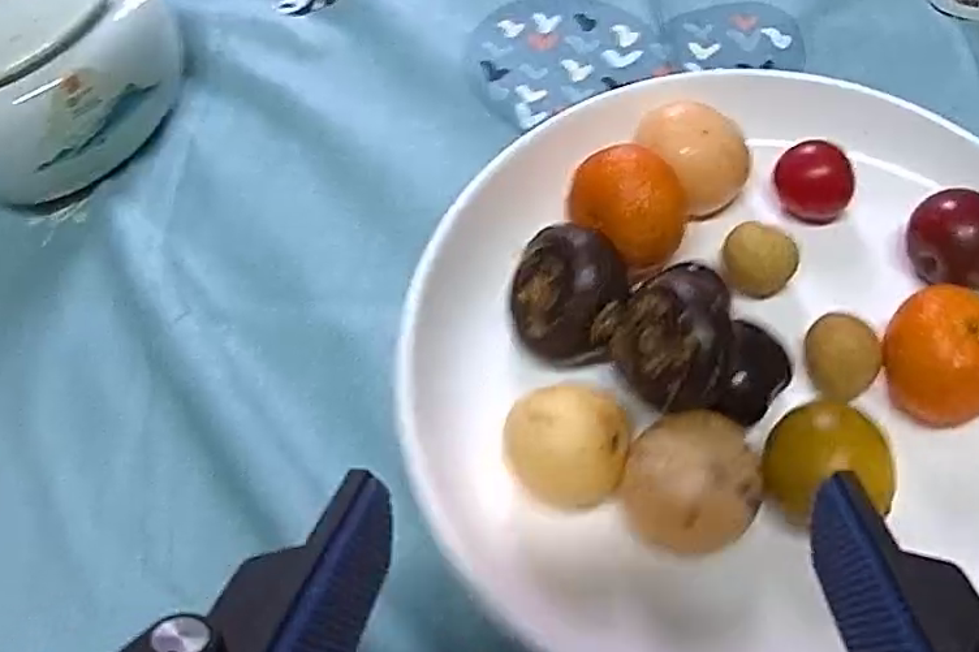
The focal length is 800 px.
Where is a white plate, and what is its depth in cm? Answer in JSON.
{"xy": [724, 644], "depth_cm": 21.0}
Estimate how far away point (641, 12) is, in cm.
39.3
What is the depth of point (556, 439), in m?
0.218
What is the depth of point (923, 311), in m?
0.239
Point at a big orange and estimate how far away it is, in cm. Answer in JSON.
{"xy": [948, 350], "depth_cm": 23.1}
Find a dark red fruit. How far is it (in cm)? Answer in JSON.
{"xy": [810, 180], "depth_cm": 29.1}
